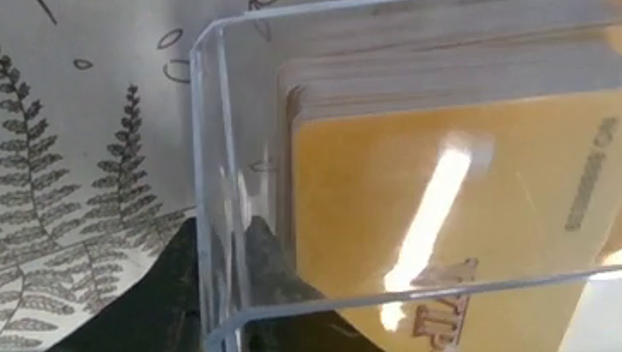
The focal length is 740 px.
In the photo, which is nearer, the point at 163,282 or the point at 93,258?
the point at 163,282

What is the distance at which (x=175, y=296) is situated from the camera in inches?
3.87

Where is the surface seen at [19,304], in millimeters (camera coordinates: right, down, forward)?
(-57, 25, 141)

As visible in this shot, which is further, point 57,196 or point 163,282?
point 57,196

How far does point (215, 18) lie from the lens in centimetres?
12.7

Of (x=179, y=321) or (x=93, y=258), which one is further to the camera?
(x=93, y=258)

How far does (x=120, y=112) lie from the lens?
0.13m

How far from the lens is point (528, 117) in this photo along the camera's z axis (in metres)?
0.11

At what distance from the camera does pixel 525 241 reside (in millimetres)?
123

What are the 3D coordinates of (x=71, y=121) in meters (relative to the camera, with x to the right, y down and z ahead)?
(-0.041, -0.009, 0.122)

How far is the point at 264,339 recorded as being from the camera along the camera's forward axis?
0.09 metres

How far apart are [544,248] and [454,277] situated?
15 millimetres

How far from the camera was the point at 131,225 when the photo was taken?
146 mm

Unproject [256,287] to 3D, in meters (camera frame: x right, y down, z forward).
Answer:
(-0.008, 0.016, 0.104)

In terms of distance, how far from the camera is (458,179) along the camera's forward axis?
0.373ft

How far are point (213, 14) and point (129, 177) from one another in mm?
35

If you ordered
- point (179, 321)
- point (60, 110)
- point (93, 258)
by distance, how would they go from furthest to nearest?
point (93, 258), point (60, 110), point (179, 321)

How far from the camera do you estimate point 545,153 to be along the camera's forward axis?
0.11 meters

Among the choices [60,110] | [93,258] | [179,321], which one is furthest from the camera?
[93,258]

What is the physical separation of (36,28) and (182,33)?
0.085ft

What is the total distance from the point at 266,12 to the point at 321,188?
38 millimetres

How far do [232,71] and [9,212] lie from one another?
4.7 cm

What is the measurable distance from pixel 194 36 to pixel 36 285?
0.06 m
